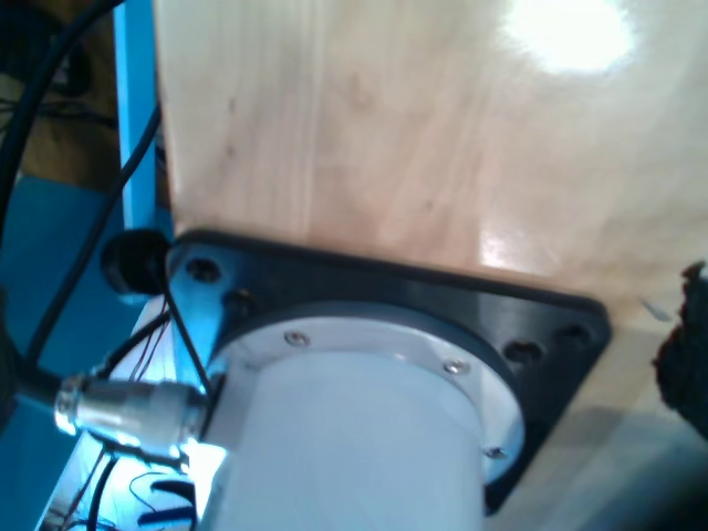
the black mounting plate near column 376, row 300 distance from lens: 0.217 meters
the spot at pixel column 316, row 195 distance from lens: 0.199 meters
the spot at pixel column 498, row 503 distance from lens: 0.308 meters
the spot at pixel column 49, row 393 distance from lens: 0.230 meters
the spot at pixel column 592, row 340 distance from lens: 0.221 meters
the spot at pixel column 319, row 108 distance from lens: 0.179 meters
